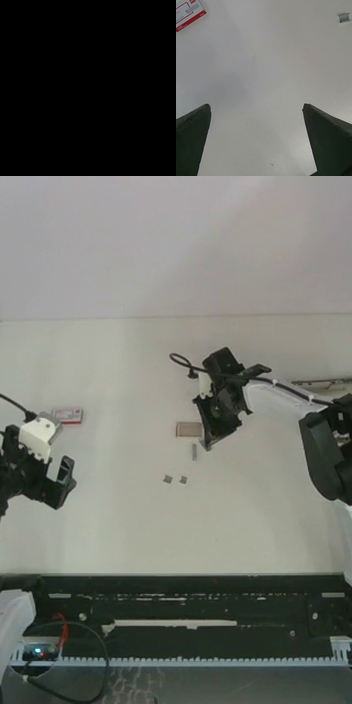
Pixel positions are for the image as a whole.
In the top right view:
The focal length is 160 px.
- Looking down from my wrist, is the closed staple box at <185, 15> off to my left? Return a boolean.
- true
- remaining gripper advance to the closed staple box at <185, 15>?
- 8.3 inches
